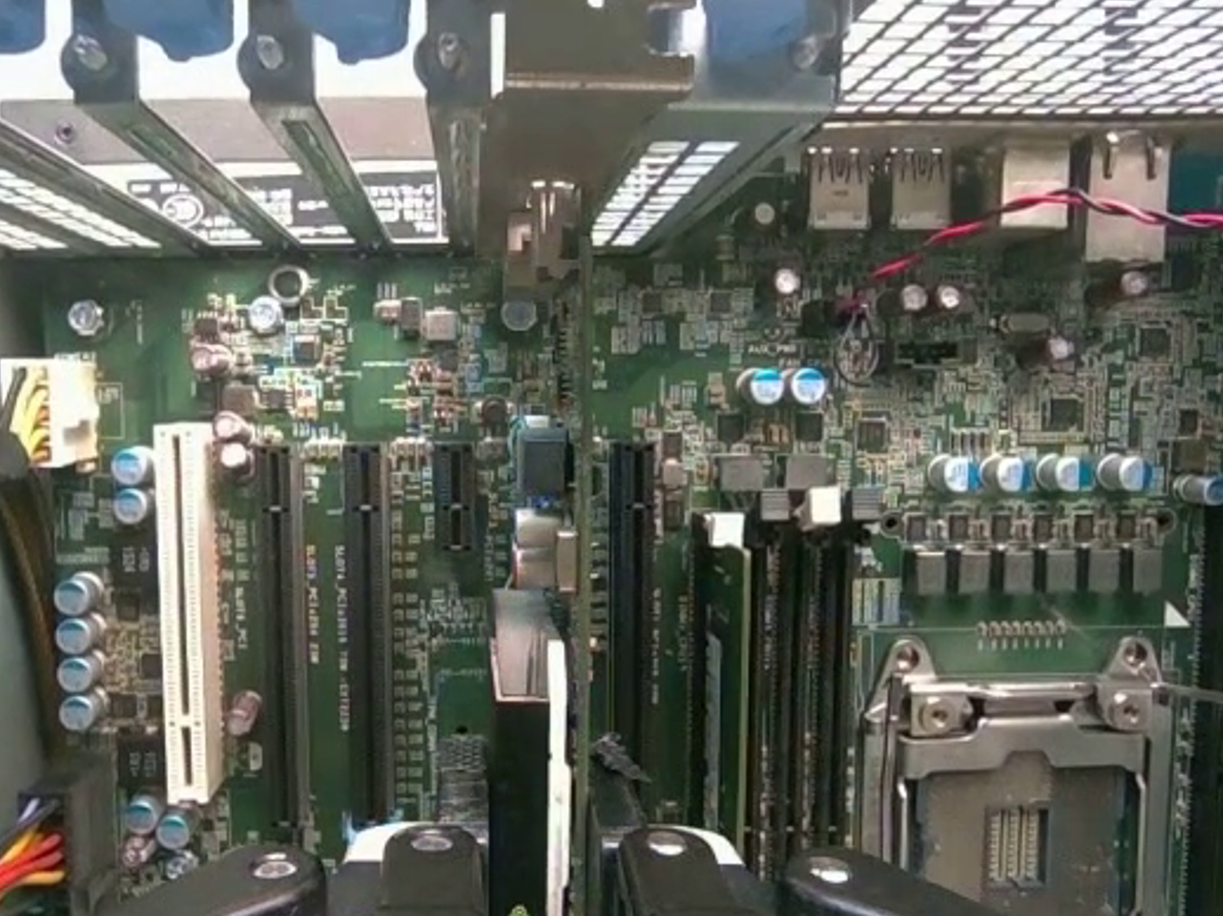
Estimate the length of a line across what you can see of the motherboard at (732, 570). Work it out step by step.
True span ≈ 27.4 cm
Endpoints: (56, 512), (1195, 610)
Apparent span = √((1195 - 56)² + (610 - 512)²) = 1143 px
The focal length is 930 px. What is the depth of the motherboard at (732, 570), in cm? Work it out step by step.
Distance from the camera = focal length × true span / apparent span = 930 × 27.4 / 1143 = 22.3 cm
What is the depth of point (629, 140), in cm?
12.1
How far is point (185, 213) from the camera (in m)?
0.170
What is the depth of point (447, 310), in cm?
21.5
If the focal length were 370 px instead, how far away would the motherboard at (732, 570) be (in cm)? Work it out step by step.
Distance from the camera = focal length × true span / apparent span = 370 × 27.4 / 1143 = 8.9 cm
